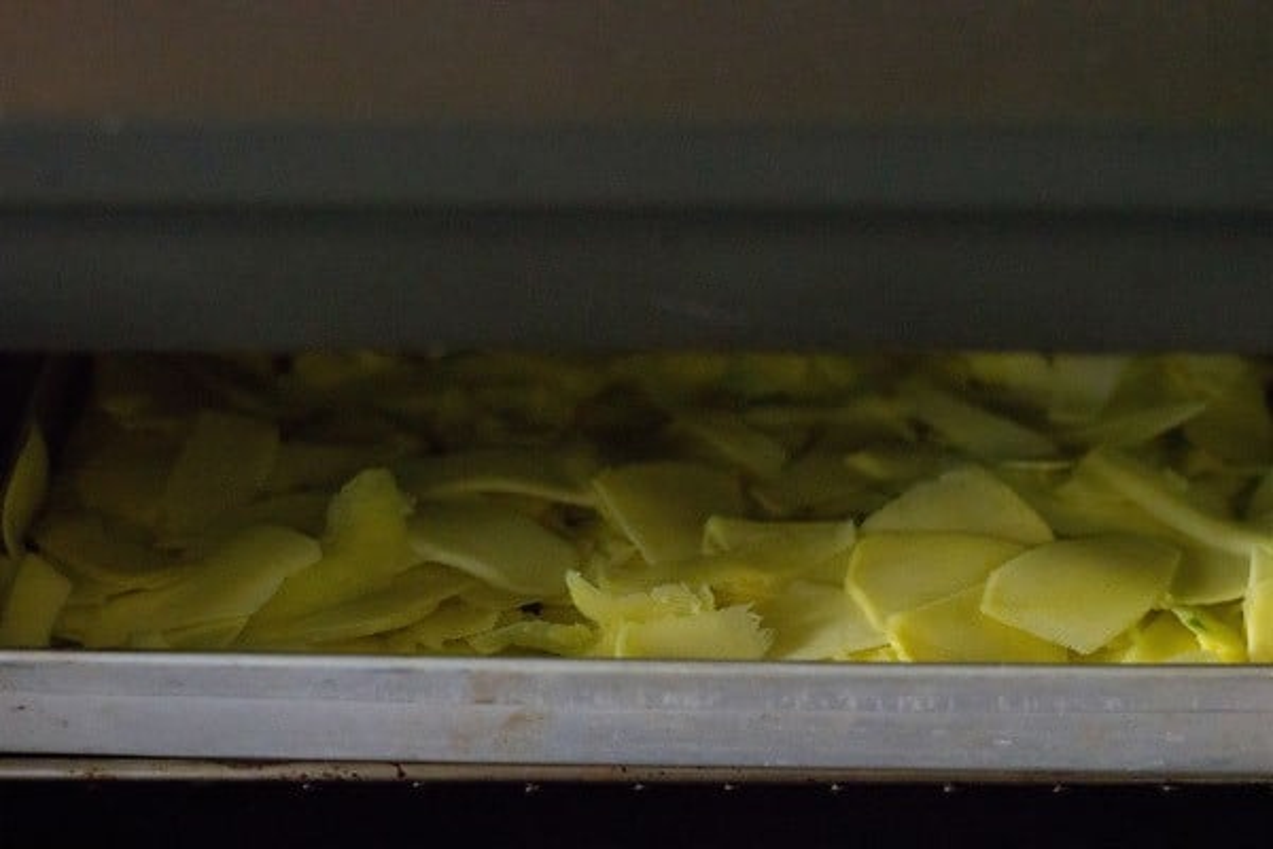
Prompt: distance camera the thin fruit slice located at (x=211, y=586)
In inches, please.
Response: 28.4

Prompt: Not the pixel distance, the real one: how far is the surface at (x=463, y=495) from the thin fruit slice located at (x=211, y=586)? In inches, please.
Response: 3.2

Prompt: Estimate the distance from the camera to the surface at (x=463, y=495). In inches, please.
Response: 29.9

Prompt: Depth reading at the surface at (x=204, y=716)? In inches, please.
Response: 25.7

